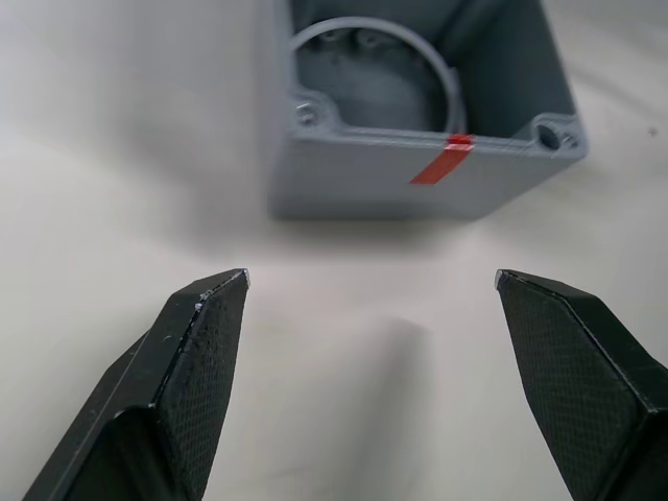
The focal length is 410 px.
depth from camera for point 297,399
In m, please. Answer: That's 0.102 m.
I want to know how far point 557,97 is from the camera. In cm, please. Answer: The camera is 11.6 cm from point 557,97.
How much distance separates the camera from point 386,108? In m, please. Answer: It's roughly 0.138 m from the lens.
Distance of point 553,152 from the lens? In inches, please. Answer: I'd estimate 4.0 in.
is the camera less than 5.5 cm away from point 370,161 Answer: no
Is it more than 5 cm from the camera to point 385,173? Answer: yes
